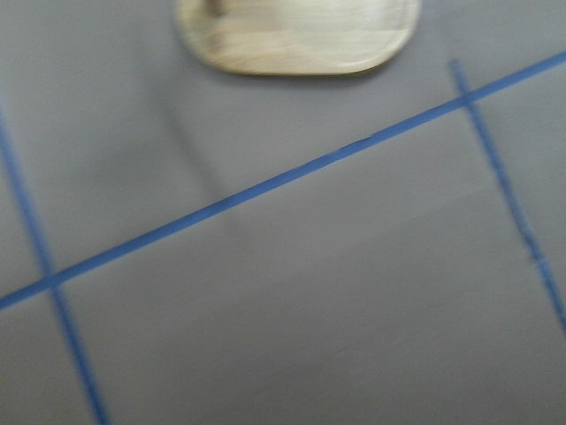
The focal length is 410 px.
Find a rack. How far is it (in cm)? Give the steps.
Position in the image: (301, 36)
Opposite edges: (182, 37), (409, 37)
Span in pixels = 409 - 182 = 227 px
Real span: about 21.0 cm
Distance from the camera = focal length * real span / span in pixels = 410 * 21.0 / 227 = 37.9 cm
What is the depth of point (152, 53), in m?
0.374
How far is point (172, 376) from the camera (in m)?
0.350
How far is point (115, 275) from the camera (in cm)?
35.6
